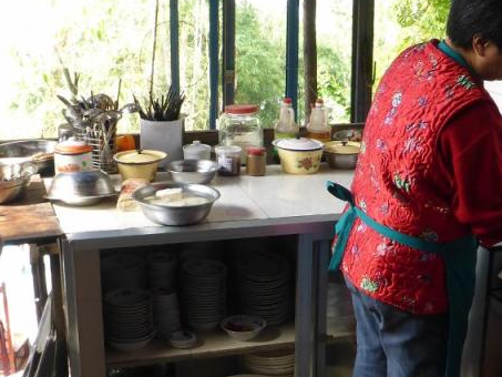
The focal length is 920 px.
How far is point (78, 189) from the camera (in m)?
2.772
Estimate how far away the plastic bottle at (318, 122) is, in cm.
329.0
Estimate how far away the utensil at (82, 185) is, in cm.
280.8
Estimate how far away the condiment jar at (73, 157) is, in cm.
300.8
